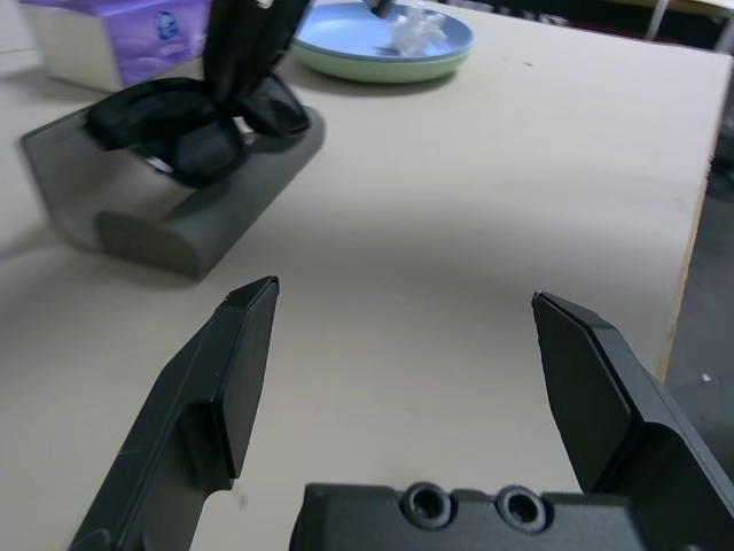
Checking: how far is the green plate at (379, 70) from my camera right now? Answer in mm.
~401mm

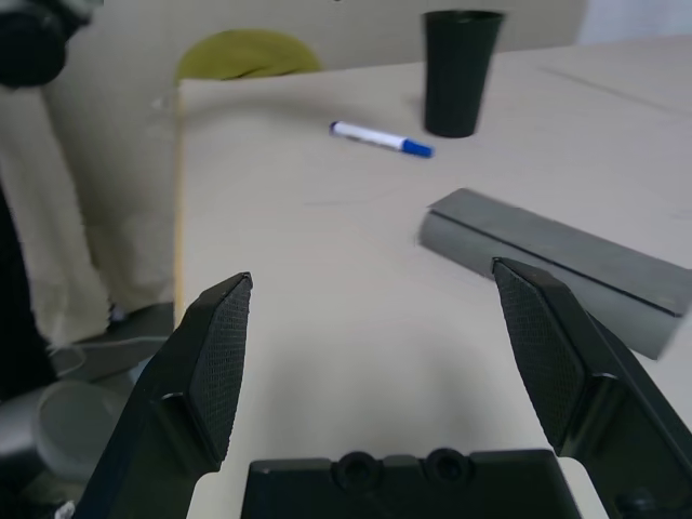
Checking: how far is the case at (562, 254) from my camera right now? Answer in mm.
~241mm

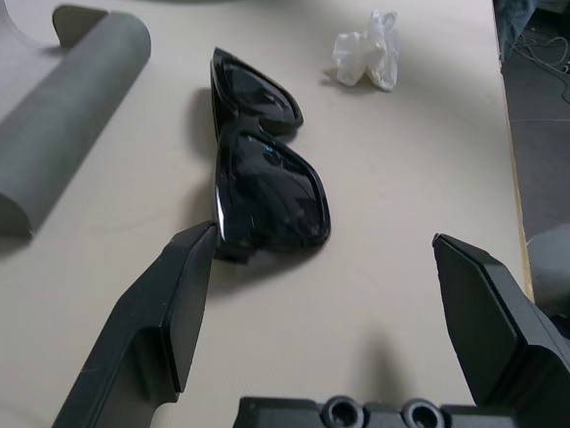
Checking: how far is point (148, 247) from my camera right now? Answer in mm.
~153mm

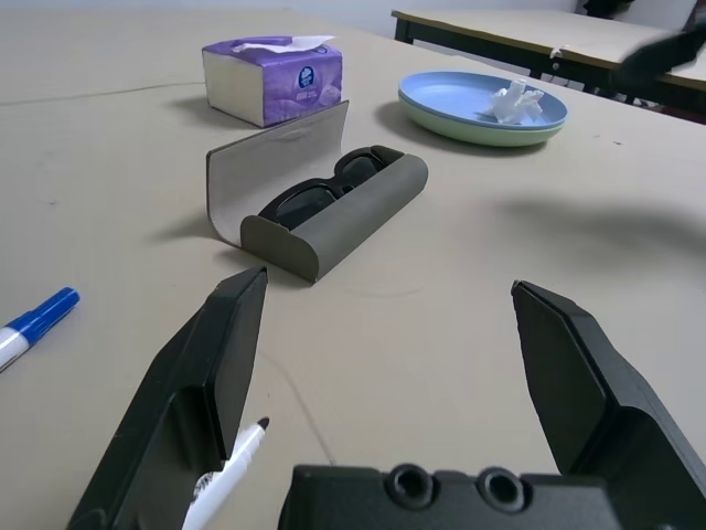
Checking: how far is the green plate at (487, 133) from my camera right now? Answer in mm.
~434mm

